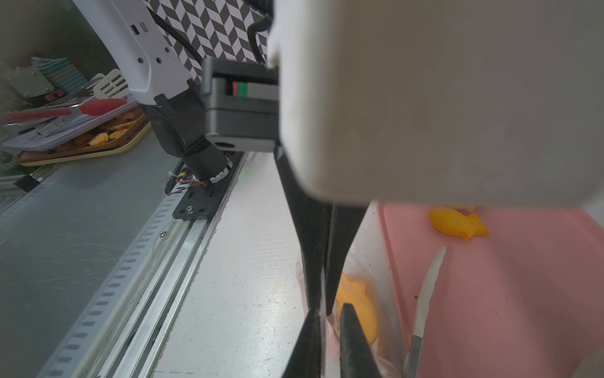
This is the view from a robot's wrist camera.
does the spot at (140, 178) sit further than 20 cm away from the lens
Yes.

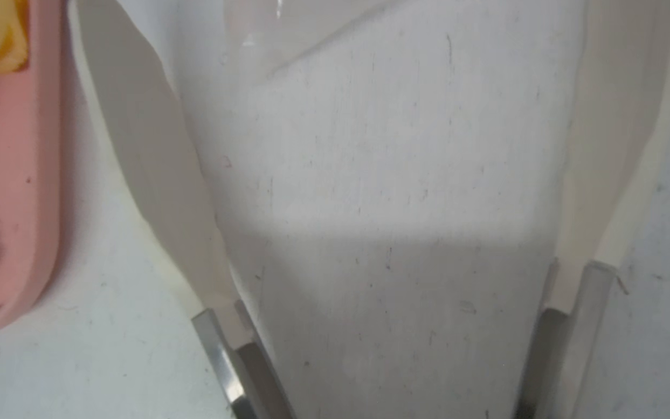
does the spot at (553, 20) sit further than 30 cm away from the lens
No.

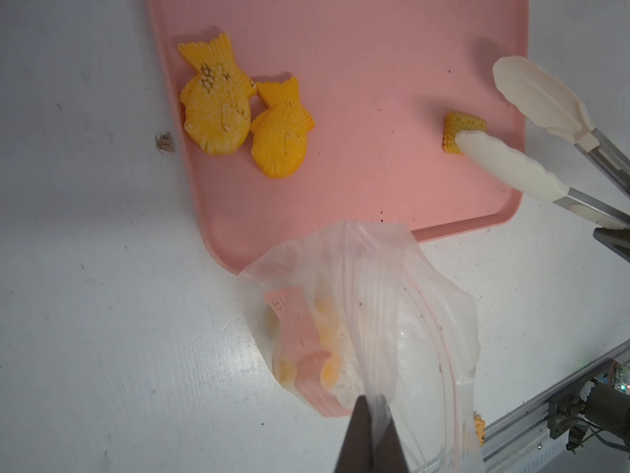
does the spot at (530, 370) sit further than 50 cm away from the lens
No.

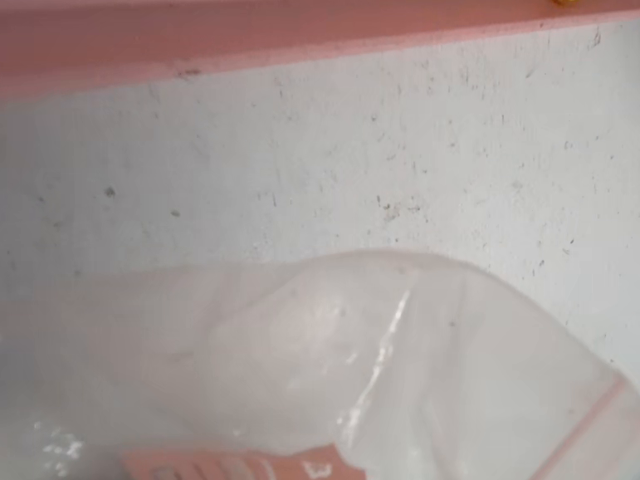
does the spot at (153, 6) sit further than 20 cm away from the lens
No.

